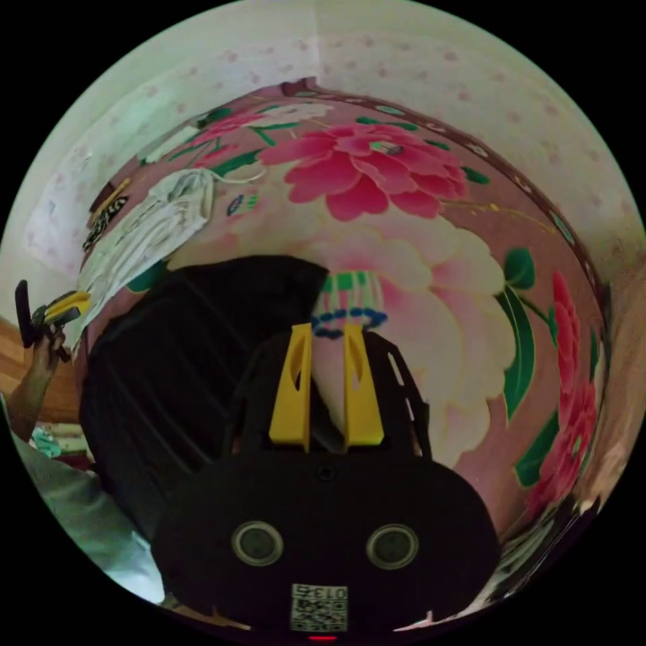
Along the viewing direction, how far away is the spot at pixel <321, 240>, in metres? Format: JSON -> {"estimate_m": 0.296}
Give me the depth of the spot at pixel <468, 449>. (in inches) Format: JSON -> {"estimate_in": 7.6}
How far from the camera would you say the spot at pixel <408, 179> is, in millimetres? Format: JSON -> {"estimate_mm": 352}
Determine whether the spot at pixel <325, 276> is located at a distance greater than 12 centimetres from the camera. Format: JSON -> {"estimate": true}
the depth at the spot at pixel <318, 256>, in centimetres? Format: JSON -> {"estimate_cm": 28.7}
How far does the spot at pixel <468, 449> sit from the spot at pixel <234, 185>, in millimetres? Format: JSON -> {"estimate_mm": 716}
